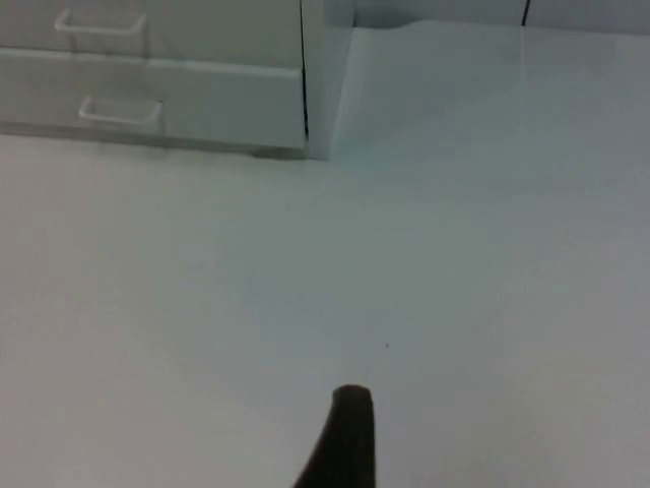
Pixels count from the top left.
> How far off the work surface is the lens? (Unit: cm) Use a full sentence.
The lens's height over the work surface is 39.9 cm.
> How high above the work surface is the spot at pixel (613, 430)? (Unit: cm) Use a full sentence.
Relative to the work surface, the height of the spot at pixel (613, 430) is 0.0 cm.
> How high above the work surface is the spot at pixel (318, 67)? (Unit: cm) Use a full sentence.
Measured up from the work surface, the spot at pixel (318, 67) is at 9.9 cm.
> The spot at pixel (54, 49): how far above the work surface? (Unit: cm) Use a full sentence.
Relative to the work surface, the height of the spot at pixel (54, 49) is 10.0 cm.
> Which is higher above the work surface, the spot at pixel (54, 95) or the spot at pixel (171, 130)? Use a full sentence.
The one that's higher is the spot at pixel (54, 95).
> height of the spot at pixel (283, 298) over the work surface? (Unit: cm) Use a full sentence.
Measured up from the work surface, the spot at pixel (283, 298) is at 0.0 cm.
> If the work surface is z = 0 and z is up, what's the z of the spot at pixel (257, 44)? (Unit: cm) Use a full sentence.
Relative to the work surface, the height of the spot at pixel (257, 44) is 11.9 cm.
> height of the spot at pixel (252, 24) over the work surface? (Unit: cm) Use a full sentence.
Relative to the work surface, the height of the spot at pixel (252, 24) is 13.6 cm.
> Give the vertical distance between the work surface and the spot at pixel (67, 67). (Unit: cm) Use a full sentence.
Relative to the work surface, the height of the spot at pixel (67, 67) is 8.7 cm.
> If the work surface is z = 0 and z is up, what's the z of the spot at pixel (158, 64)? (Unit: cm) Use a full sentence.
Measured up from the work surface, the spot at pixel (158, 64) is at 9.6 cm.
